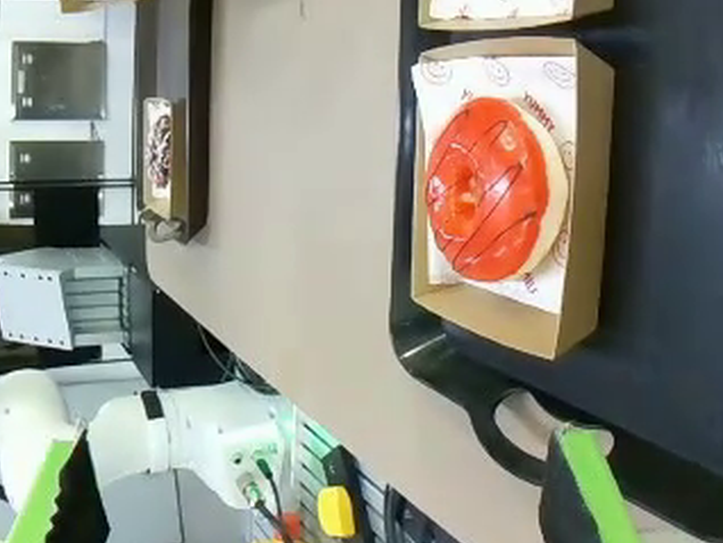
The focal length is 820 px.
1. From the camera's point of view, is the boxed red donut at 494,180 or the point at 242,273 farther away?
The point at 242,273.
